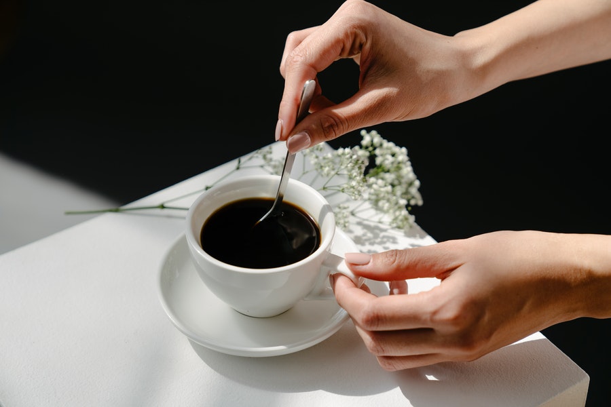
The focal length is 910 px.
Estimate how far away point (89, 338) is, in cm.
60.7
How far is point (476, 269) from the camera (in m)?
0.550
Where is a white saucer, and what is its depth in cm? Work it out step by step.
Position in the image: (236, 324)
Edge pixels: (159, 296), (338, 328)
Size in the image = sqrt((338 - 159)^2 + (328 - 296)^2) = 182 px
Physical size ≈ 12.1 cm
Depth = focal length * physical size / size in the image = 910 * 12.1 / 182 = 60.5 cm
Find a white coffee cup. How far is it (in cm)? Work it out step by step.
Position in the image: (274, 279)
Edge pixels: (187, 214), (360, 285)
Size in the image = sqrt((360 - 187)^2 + (285 - 214)^2) = 187 px
Physical size ≈ 12.0 cm
Depth = focal length * physical size / size in the image = 910 * 12.0 / 187 = 58.4 cm
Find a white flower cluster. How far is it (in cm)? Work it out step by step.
Position in the image: (362, 178)
Edge pixels: (258, 150), (421, 196)
Size in the image = sqrt((421 - 258)^2 + (196 - 150)^2) = 169 px
Physical size ≈ 13.5 cm
Depth = focal length * physical size / size in the image = 910 * 13.5 / 169 = 72.7 cm
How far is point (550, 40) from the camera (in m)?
0.733
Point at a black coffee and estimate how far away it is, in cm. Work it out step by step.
Position in the image: (261, 237)
Edge pixels: (201, 233), (320, 235)
Size in the image = sqrt((320 - 201)^2 + (235 - 233)^2) = 119 px
Physical size ≈ 7.9 cm
Depth = focal length * physical size / size in the image = 910 * 7.9 / 119 = 60.4 cm
